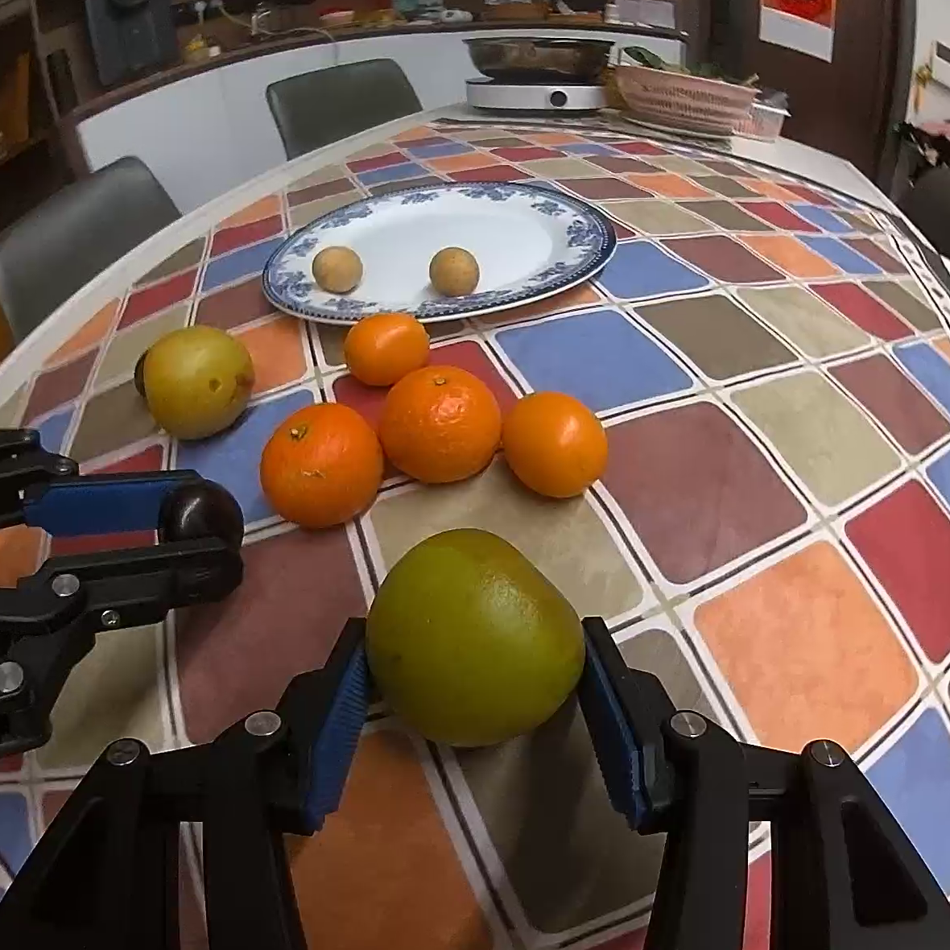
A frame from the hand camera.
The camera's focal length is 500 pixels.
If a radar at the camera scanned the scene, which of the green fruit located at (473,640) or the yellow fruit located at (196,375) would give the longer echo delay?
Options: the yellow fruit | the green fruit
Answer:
the yellow fruit
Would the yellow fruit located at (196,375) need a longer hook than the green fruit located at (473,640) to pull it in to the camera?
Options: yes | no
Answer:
yes
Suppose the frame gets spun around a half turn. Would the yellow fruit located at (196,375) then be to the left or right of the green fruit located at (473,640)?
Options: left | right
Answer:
right
